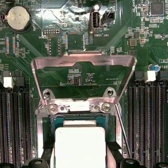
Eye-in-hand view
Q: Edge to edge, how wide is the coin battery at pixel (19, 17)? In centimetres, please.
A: 2.1 centimeters
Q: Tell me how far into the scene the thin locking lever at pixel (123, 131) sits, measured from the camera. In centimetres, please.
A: 15.7 centimeters
